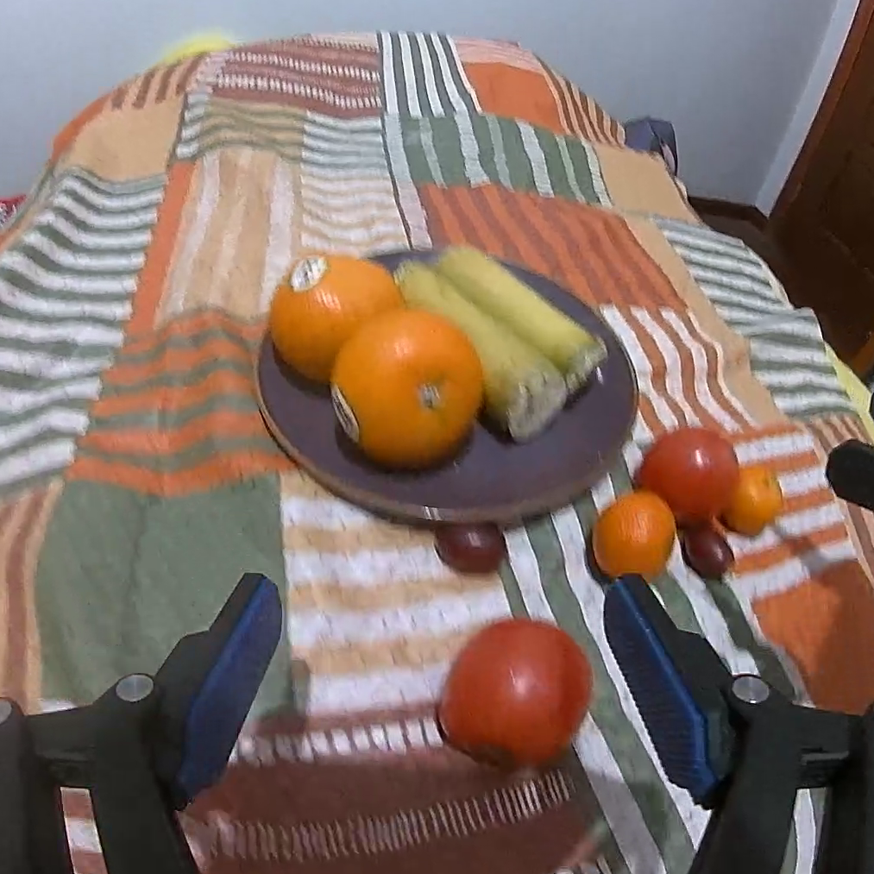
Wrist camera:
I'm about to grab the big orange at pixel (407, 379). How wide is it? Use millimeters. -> Probably around 61mm.
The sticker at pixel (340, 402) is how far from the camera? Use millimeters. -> Close to 201mm.
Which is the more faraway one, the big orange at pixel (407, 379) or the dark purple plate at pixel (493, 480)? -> The more distant is the dark purple plate.
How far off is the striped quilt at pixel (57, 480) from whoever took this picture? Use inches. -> Depth: 7.5in.
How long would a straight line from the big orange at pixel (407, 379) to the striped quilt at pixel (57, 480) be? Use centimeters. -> Around 16.5cm.
